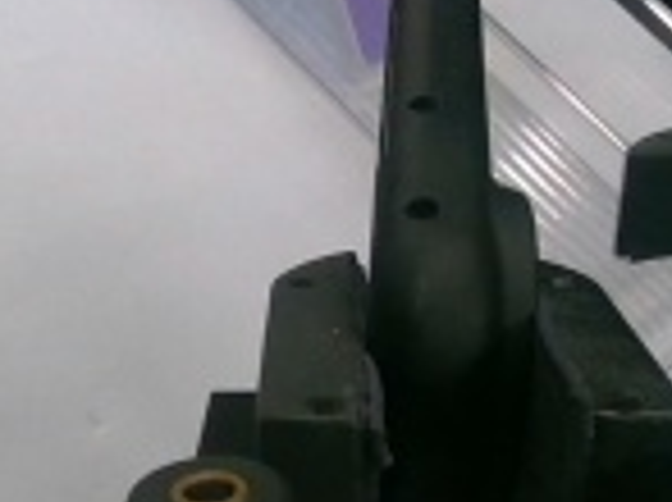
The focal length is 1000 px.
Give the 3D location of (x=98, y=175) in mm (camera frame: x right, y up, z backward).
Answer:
(-78, 24, -328)

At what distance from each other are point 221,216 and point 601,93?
0.231 metres

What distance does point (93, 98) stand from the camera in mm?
351

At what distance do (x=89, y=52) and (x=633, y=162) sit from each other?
0.238m

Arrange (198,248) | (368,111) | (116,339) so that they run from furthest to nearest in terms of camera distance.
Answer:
(368,111) → (198,248) → (116,339)

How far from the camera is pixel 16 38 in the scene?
13.98 inches

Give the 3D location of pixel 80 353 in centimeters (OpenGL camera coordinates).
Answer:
(-7.3, -3.0, -28.1)

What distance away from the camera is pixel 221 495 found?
0.072m

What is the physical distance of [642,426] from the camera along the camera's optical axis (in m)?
0.073

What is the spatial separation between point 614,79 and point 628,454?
1.475 feet

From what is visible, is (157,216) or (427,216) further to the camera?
(157,216)

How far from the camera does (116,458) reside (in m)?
0.264

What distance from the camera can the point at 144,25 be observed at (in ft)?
1.270

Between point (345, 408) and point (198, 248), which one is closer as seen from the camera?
point (345, 408)

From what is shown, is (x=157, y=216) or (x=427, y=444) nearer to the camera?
(x=427, y=444)

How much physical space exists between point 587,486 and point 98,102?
11.92 inches

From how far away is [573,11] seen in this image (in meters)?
0.525

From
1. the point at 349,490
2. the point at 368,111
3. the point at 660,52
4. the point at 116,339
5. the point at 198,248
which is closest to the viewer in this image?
the point at 349,490

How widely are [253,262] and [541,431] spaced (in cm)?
25.1

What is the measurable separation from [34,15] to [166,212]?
98mm

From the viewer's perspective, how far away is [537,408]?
0.086m

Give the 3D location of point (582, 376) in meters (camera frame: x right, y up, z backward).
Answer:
(0.019, -0.010, -0.078)

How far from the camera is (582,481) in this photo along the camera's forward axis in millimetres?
74
